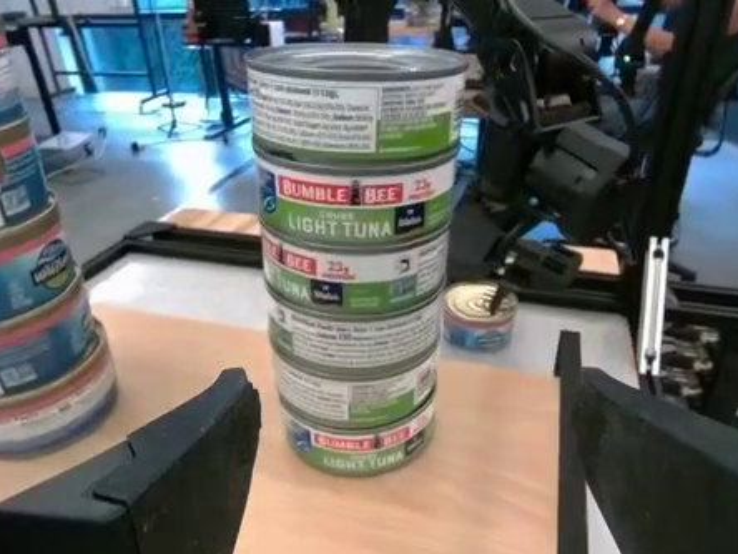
What is the forward (approach-axis) distance from the jaw tips to the tuna tins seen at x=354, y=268?
[A] 312 millimetres [B] 182 millimetres [C] 106 millimetres [D] 534 millimetres
C
does the gripper need to shift right to line up with the tuna tins
[A] No [B] Yes
A
